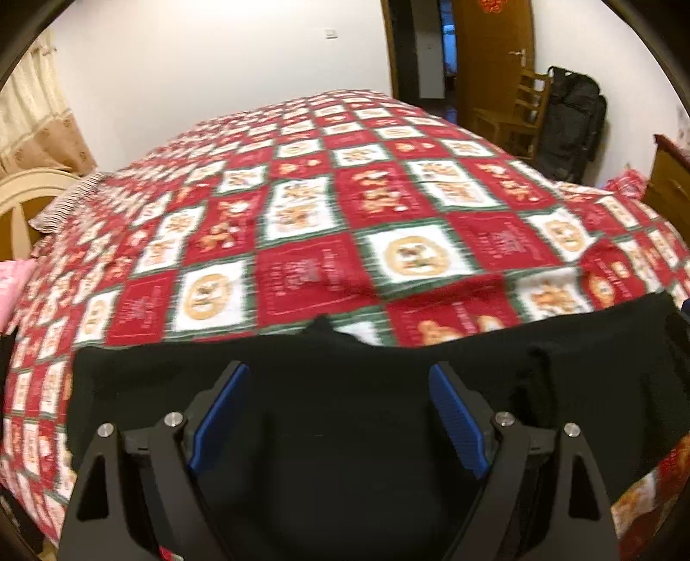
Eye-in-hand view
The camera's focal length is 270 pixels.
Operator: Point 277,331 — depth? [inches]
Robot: Maybe 8 inches.
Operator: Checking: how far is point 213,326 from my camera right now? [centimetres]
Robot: Roughly 20 centimetres.
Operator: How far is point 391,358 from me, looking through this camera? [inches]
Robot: Somewhere near 5 inches.
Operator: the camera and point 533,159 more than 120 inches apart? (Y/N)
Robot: N.
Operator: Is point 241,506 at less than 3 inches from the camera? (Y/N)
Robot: N.
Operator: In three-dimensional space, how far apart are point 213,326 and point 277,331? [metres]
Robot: Looks like 0.06 metres.
